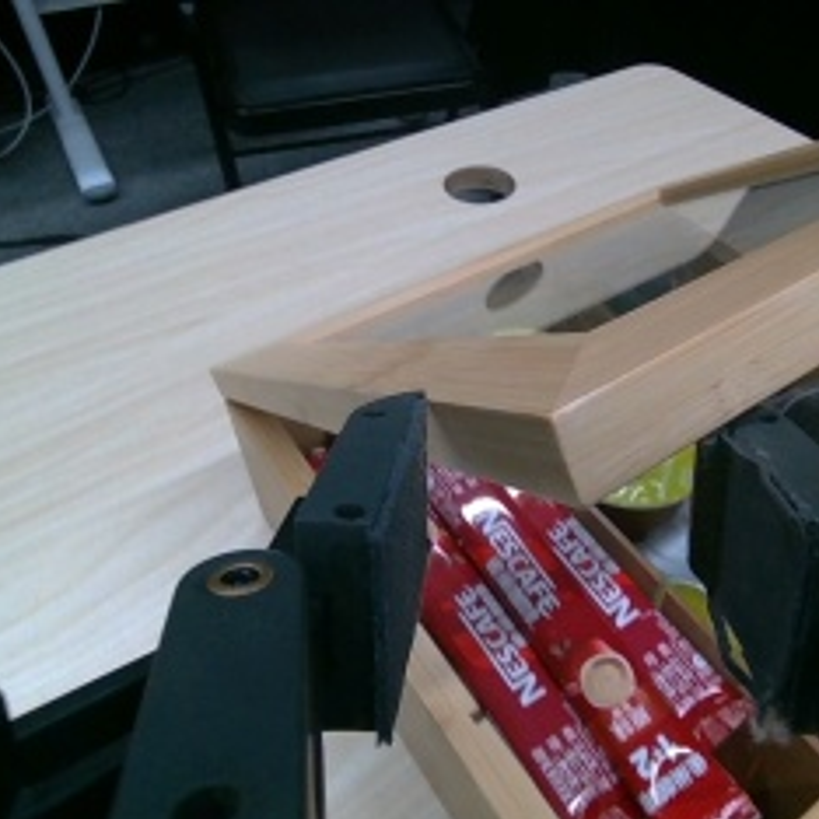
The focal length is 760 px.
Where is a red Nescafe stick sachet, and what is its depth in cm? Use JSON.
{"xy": [467, 621], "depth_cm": 22.3}
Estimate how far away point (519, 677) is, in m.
0.214
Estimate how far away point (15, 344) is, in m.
0.402
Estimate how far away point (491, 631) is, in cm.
22.2
